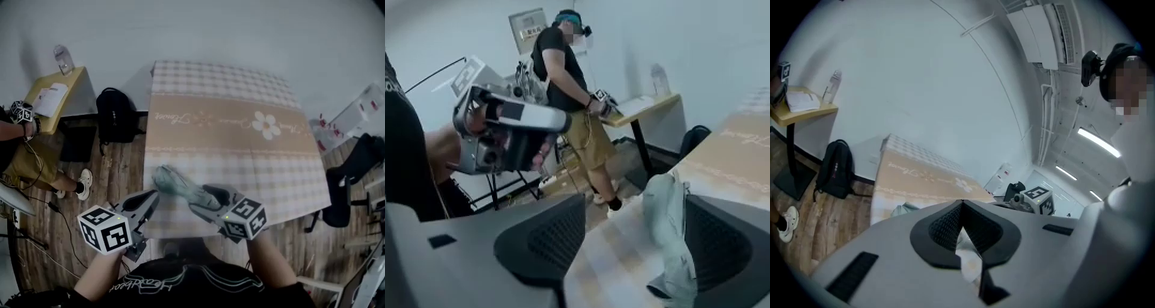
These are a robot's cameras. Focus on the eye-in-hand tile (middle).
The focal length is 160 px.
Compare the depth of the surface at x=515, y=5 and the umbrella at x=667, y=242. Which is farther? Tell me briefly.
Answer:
The surface at x=515, y=5 sits farther back.
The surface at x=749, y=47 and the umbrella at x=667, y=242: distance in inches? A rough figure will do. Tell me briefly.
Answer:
I'd say 37 in.
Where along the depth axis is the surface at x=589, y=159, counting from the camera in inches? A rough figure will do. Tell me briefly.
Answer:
Maybe 43 in.
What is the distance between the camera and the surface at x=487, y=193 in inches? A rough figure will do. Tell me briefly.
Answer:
Looks like 86 in.
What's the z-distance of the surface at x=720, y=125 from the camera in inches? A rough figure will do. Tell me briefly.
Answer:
It's roughly 15 in from the lens.
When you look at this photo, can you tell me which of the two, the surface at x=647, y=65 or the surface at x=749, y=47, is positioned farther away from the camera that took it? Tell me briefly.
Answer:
The surface at x=647, y=65 sits farther back.
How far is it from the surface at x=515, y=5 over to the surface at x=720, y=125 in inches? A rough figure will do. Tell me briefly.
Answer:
Around 99 in, point to point.
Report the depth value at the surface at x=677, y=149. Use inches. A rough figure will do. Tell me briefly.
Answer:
Around 53 in.
